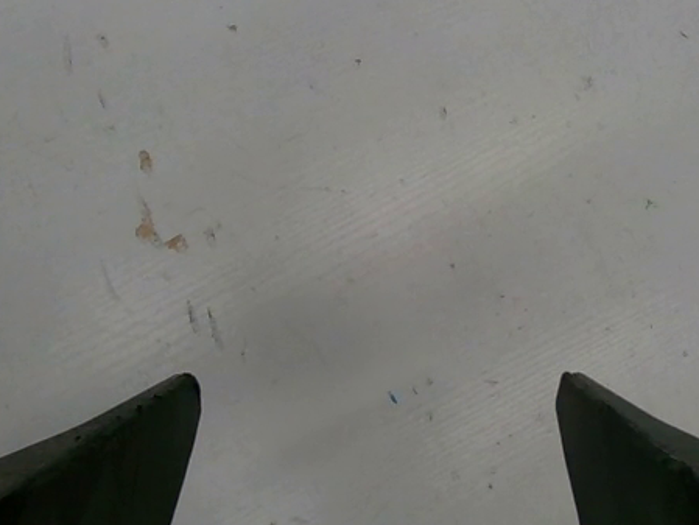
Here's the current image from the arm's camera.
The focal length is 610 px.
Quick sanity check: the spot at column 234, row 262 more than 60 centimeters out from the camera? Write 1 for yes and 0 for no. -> 0
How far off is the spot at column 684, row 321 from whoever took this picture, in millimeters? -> 289 millimeters
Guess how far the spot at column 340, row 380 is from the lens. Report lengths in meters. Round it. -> 0.28 meters
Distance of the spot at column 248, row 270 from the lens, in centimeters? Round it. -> 27 centimeters
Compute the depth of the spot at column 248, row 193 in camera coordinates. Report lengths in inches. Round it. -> 11 inches
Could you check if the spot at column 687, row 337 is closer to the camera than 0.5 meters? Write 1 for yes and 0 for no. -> 1
